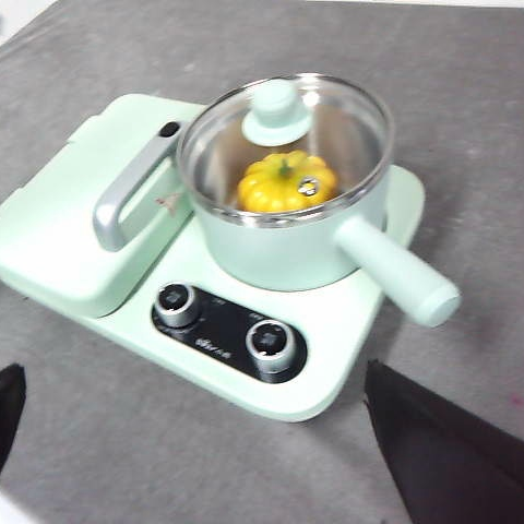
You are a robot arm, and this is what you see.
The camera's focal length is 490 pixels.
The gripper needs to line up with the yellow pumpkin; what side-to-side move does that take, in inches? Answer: 3.1 right
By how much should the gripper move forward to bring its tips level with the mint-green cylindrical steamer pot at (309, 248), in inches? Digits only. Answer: 8.7
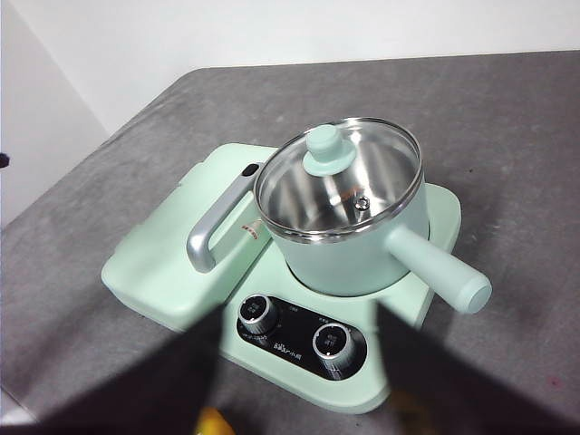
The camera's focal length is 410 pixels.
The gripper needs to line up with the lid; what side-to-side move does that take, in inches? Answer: 1.7 right
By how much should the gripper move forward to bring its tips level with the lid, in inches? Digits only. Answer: 10.0
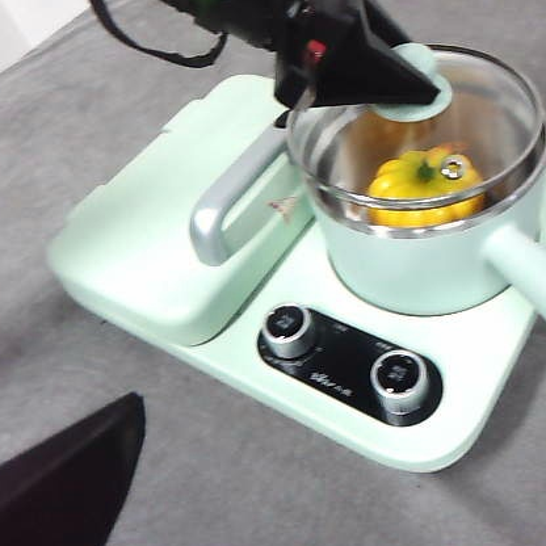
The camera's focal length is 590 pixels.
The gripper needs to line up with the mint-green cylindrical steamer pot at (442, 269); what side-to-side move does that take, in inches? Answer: 2.3 right
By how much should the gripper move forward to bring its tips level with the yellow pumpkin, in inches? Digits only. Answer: 11.5
